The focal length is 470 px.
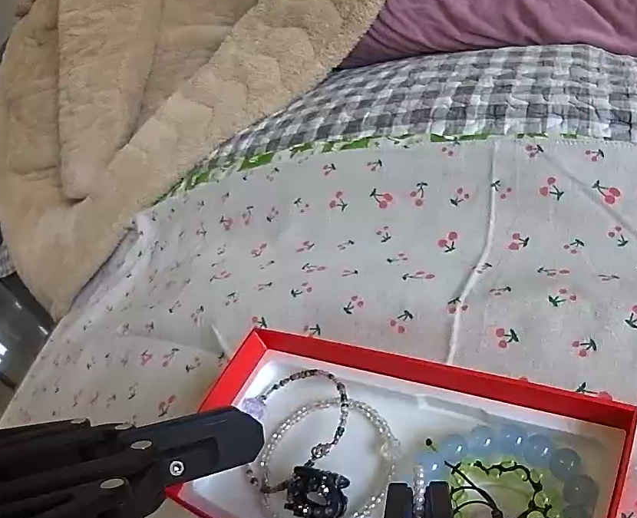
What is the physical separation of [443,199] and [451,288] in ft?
0.278

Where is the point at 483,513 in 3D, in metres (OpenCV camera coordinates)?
(0.054, 0.085, 0.134)

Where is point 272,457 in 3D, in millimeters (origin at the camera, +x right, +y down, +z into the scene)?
(-22, 86, 195)

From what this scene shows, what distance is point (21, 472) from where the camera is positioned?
0.131 meters

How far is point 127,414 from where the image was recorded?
31.0 cm

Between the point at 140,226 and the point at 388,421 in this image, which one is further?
the point at 140,226

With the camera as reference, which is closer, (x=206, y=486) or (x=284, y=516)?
(x=284, y=516)

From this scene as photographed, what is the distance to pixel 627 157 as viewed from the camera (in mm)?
252

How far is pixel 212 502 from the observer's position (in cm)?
18.5

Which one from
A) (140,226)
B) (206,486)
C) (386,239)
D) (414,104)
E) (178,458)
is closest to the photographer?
(178,458)

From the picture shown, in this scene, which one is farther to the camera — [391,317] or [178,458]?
[391,317]

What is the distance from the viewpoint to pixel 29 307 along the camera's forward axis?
2645 millimetres

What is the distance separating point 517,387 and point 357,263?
17.2 centimetres

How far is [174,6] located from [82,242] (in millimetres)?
413

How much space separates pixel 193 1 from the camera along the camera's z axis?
71.1 cm

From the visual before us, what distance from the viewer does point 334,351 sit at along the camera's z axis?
20.5cm

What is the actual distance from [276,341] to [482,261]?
0.441 feet

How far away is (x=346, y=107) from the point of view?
43.4 cm

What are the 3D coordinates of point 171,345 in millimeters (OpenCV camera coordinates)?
(-112, 60, 342)

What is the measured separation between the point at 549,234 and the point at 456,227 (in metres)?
0.062

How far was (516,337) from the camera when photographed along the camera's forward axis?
217 mm

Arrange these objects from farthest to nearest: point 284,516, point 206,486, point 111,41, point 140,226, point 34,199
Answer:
point 34,199 → point 111,41 → point 140,226 → point 206,486 → point 284,516

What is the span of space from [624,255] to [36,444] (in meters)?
0.303
